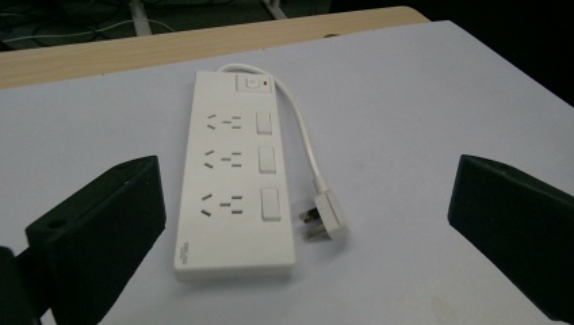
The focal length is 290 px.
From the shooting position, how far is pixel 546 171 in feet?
1.142

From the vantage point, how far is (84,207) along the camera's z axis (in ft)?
0.206

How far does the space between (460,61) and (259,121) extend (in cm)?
37.9

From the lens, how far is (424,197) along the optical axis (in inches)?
11.60

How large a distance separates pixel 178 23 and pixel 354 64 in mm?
1471

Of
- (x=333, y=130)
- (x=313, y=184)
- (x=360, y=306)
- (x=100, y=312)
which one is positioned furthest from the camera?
(x=333, y=130)

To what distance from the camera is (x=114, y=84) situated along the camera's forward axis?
32.2 centimetres

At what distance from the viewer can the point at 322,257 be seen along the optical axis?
0.241 meters

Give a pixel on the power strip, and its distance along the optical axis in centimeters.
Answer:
(233, 180), 24.2 centimeters

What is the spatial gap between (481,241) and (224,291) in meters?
0.180

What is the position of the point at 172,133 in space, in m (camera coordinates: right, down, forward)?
(-0.115, -0.029, 0.294)

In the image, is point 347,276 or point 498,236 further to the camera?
point 347,276

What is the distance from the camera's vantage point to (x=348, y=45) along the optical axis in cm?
44.0

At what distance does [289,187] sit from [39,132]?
9.35 inches

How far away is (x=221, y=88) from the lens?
308mm

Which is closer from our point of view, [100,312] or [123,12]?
[100,312]

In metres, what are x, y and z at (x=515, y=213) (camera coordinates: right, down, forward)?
(0.057, 0.013, 0.073)

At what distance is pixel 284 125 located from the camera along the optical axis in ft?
1.057

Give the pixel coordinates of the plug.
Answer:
(322, 218)
